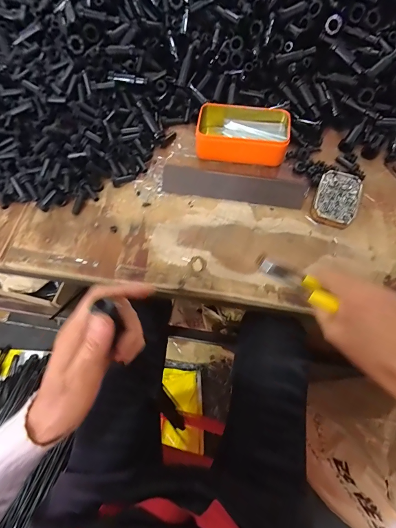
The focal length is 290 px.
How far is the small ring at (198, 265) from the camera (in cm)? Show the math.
Edge pixels: (188, 262), (206, 262)
Real size ≈ 2.6 cm
Apparent size = 206 - 188 = 18 px
Depth = focal length * real size / apparent size = 290 * 2.6 / 18 = 41.9 cm
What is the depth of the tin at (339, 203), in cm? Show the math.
Edge pixels: (345, 172), (329, 225)
Real size ≈ 8.4 cm
Apparent size = sqrt((345 - 329)^2 + (225 - 172)^2) = 55 px
Depth = focal length * real size / apparent size = 290 * 8.4 / 55 = 44.3 cm
